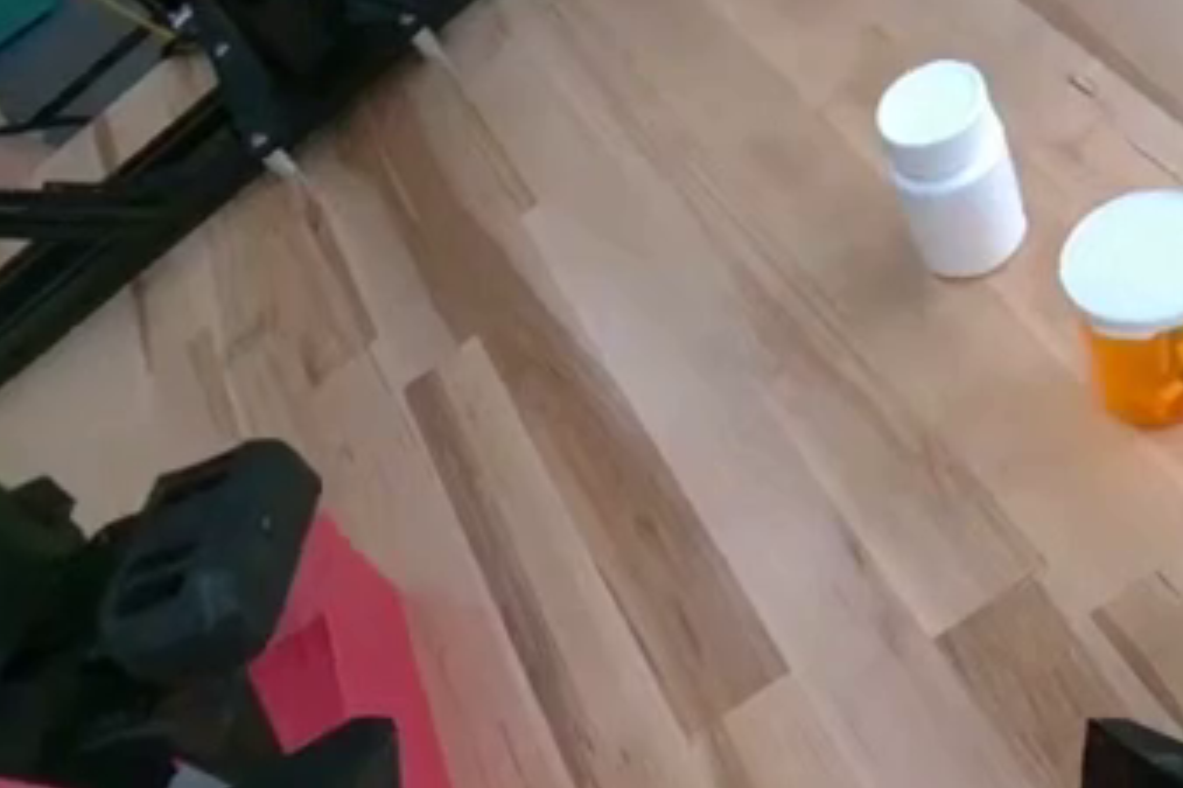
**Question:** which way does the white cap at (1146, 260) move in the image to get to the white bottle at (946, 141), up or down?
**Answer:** Up.

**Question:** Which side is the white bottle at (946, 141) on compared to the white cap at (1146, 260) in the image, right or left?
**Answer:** Left.

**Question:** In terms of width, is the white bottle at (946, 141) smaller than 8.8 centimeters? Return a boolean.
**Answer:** True

